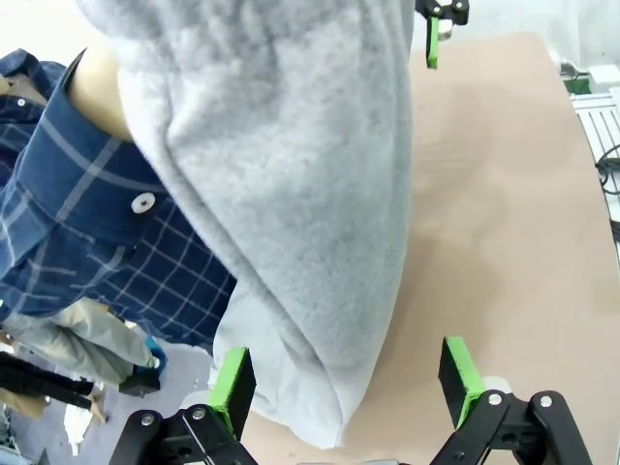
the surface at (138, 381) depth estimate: 70 inches
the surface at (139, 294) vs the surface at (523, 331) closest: the surface at (523, 331)
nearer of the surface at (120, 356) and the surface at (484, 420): the surface at (484, 420)
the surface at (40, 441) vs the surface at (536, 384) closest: the surface at (536, 384)
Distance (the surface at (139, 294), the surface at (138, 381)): 64 inches
